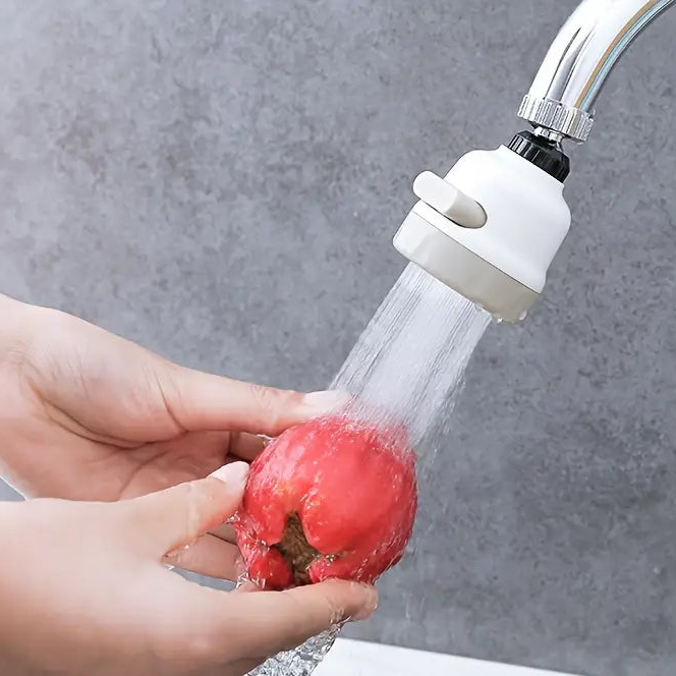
### Which sits in front relative to the camera, pixel column 165, row 262 or the red fruit?
the red fruit

### Which sits in front relative to the camera, pixel column 345, row 263 or pixel column 375, row 511?
pixel column 375, row 511

### Which sits in front relative to the camera, pixel column 311, row 291 or the faucet head attachment at pixel column 493, row 224?
the faucet head attachment at pixel column 493, row 224

### Measure pixel column 375, row 511 to the red fruit at pixel column 328, row 504, straight line. Report lengths in cm.
about 1.8 cm

